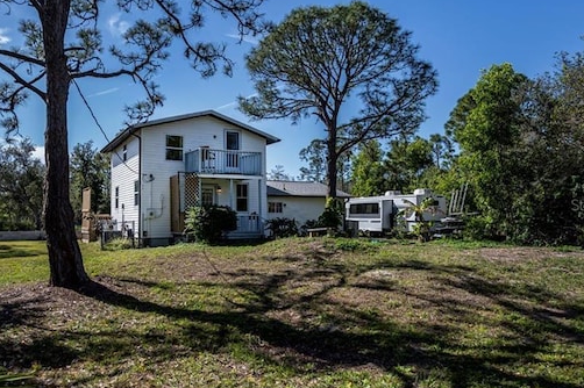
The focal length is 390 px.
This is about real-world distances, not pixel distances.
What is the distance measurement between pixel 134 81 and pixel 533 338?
9467 millimetres

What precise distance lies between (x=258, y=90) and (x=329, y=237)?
1070cm

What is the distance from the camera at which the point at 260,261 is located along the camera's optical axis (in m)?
10.6

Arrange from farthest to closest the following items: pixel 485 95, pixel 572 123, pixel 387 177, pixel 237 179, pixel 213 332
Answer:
1. pixel 387 177
2. pixel 237 179
3. pixel 485 95
4. pixel 572 123
5. pixel 213 332

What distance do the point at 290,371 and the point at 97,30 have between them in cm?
960

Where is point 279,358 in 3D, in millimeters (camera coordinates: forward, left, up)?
(4624, 151, -1973)

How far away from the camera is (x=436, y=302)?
6.77 metres

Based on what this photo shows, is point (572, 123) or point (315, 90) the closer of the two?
point (572, 123)

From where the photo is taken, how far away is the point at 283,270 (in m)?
9.43

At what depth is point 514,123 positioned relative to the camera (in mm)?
14505

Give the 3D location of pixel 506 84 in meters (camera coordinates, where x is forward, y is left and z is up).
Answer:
(14.91, -7.81, 4.01)

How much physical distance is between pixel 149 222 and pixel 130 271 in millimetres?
8271

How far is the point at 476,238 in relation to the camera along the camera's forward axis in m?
15.0

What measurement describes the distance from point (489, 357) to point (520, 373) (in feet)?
1.41

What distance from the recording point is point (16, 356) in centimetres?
443

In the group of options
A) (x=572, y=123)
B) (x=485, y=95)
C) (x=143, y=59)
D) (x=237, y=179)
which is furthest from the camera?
(x=237, y=179)

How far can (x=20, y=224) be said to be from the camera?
91.7ft

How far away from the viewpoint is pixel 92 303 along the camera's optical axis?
6.54 m

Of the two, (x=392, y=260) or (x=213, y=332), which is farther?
(x=392, y=260)

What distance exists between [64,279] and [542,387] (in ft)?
24.8

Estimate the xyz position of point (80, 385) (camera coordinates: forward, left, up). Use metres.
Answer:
(3.79, 2.15, -1.95)

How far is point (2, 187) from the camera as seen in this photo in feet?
100

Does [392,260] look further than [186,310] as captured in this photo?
Yes
